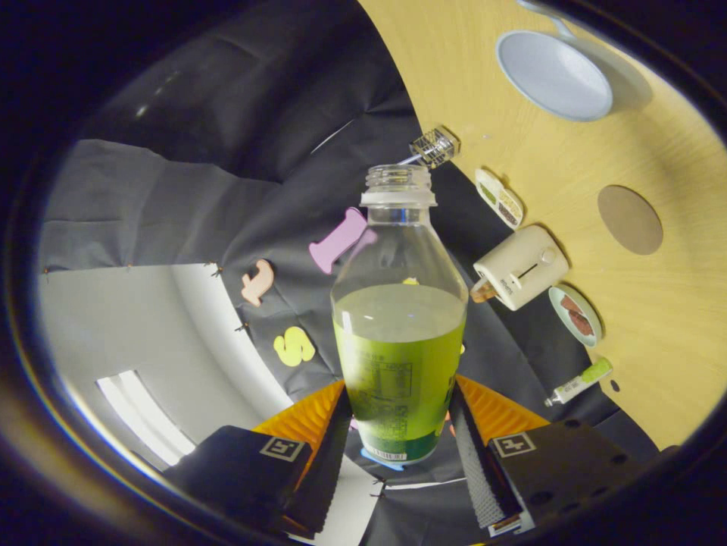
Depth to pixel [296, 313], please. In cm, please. 101
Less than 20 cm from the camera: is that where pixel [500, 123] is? No.
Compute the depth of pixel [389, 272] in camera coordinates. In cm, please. 9
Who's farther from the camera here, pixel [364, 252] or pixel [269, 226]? pixel [269, 226]
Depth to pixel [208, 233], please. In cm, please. 98
